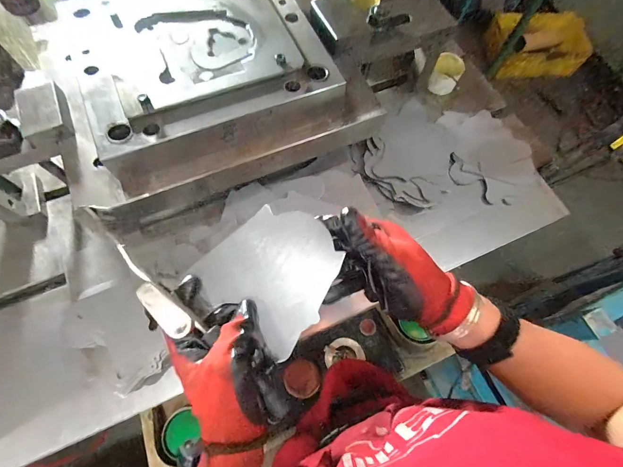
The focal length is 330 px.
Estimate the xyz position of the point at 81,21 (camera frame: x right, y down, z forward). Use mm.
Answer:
(-309, -285, 459)

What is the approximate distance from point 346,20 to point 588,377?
541 mm

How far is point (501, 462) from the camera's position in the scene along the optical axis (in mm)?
176

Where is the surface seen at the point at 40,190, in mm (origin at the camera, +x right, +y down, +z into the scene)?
(-467, -74, 582)

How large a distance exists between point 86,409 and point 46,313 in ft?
0.50

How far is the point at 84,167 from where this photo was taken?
0.44m

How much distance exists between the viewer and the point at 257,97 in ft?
1.43

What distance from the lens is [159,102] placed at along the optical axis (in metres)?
0.41

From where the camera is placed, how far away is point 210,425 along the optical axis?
259mm

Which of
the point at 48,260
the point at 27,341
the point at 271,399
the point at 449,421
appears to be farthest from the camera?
the point at 48,260

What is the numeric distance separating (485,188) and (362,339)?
35.8 cm

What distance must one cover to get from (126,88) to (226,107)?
0.398ft

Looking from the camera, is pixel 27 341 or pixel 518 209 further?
pixel 518 209

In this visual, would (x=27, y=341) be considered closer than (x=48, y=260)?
Yes

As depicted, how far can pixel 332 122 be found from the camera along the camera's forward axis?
48.6 cm

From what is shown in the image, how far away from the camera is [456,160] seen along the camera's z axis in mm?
637

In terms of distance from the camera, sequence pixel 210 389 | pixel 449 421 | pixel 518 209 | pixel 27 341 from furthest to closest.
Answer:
1. pixel 518 209
2. pixel 27 341
3. pixel 210 389
4. pixel 449 421

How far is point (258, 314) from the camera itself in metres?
0.33

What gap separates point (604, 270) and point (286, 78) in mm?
1039

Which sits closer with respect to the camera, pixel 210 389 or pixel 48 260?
pixel 210 389

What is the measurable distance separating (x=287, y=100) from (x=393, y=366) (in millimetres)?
455

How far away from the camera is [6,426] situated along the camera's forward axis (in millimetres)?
452

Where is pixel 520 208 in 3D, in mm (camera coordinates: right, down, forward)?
(380, -44, 601)
